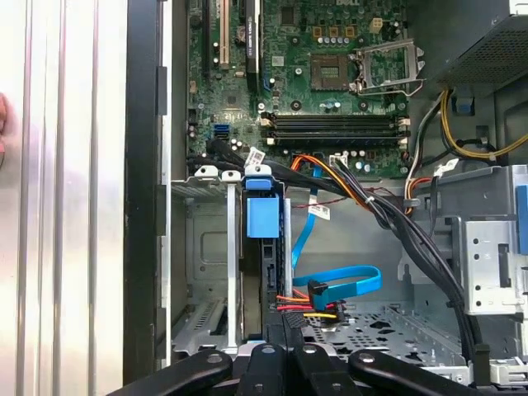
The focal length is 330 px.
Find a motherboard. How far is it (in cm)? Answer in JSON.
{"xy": [313, 74], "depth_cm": 36.4}
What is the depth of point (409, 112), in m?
0.374
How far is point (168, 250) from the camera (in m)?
0.203
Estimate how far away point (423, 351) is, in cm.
24.9
